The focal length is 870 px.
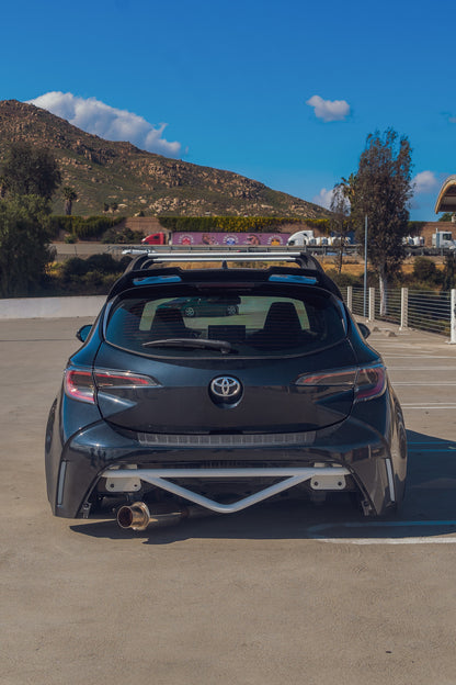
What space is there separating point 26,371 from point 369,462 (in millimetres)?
11560

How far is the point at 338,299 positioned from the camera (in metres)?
4.94

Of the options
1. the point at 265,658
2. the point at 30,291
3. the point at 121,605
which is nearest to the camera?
the point at 265,658

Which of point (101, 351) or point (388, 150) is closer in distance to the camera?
point (101, 351)

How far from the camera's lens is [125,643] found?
3.48m

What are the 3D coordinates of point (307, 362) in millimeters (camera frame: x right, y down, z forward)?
(412, 105, 4500)

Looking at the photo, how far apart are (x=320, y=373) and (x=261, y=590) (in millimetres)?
1124

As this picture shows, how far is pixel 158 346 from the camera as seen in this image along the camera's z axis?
458cm

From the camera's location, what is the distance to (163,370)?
4473mm

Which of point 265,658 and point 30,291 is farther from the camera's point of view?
point 30,291

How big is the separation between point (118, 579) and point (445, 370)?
39.8ft

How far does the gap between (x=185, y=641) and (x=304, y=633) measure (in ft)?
1.61

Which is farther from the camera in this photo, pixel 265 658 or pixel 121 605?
pixel 121 605

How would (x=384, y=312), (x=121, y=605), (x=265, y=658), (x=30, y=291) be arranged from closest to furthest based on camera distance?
(x=265, y=658), (x=121, y=605), (x=384, y=312), (x=30, y=291)

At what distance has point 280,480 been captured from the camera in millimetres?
4473

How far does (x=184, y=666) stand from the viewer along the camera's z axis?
326 cm

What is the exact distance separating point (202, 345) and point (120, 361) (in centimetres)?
44

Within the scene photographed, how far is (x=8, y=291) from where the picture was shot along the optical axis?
6297 cm

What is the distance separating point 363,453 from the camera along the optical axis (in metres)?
4.52

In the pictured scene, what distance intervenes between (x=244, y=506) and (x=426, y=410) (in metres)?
6.14

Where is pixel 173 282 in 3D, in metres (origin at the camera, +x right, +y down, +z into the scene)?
(-0.30, -0.33, 4.78)

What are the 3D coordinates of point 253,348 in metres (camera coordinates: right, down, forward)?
(0.14, 0.03, 4.56)

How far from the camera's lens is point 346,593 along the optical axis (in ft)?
13.3
